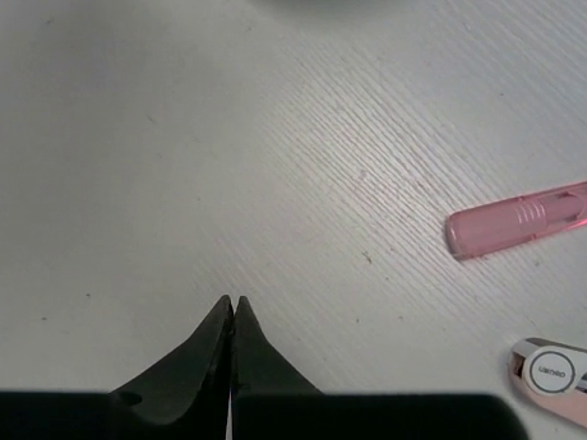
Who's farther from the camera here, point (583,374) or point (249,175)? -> Point (249,175).
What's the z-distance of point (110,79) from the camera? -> Around 0.325m.
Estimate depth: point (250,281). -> Around 0.300m.
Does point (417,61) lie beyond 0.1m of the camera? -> Yes.
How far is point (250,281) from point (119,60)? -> Around 0.169m.
